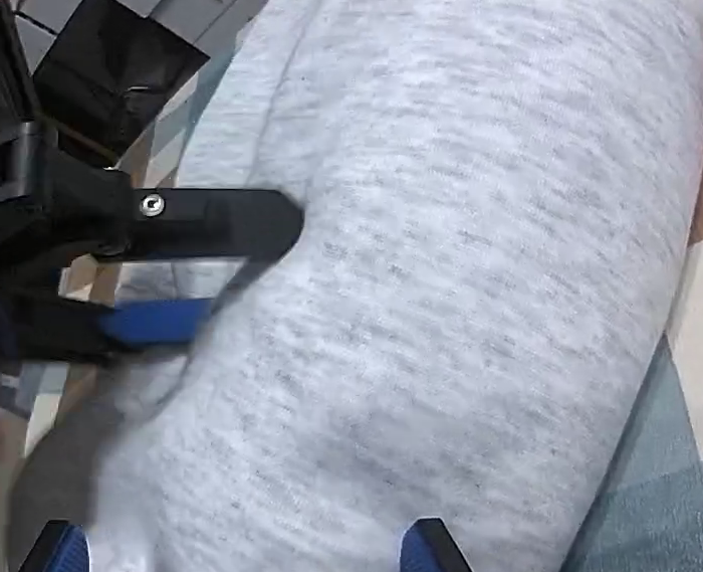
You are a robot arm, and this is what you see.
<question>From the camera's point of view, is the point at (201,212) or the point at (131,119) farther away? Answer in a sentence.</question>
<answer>Of the point at (131,119) and the point at (201,212), the one with the larger depth is the point at (131,119).</answer>
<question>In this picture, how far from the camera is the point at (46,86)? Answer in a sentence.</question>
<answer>The camera is separated from the point at (46,86) by 1.84 m.</answer>
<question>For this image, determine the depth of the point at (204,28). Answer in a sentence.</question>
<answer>The depth of the point at (204,28) is 1.53 m.</answer>
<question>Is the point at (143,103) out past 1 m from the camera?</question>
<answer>Yes.</answer>
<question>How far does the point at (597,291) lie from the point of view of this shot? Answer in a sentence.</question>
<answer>The point at (597,291) sits 0.14 m from the camera.</answer>
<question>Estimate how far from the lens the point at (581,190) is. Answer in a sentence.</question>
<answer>The z-distance from the camera to the point at (581,190) is 0.14 m.</answer>
